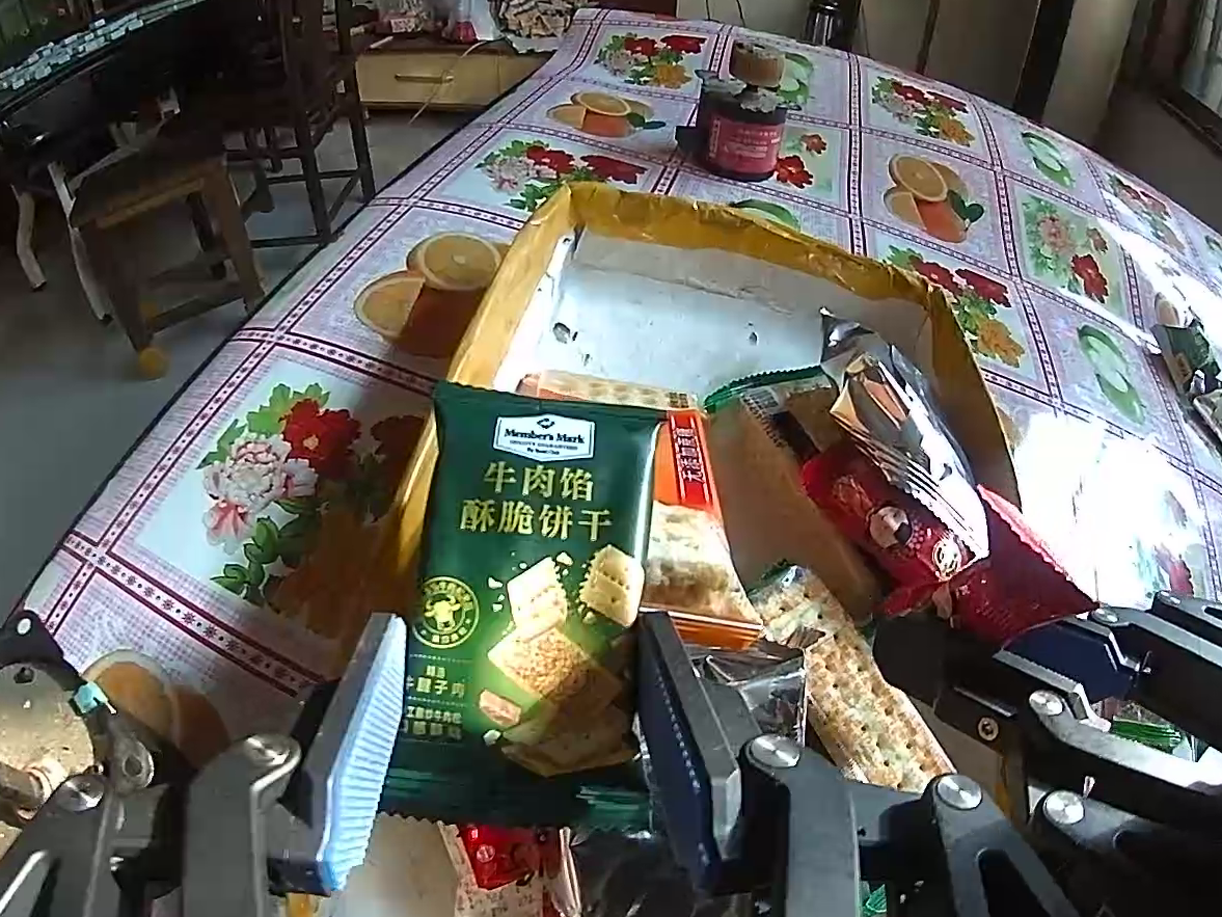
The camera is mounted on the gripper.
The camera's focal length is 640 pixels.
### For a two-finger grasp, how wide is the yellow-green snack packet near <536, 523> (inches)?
roughly 1.6 in

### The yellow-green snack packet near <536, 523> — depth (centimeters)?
Maybe 12.6 cm.

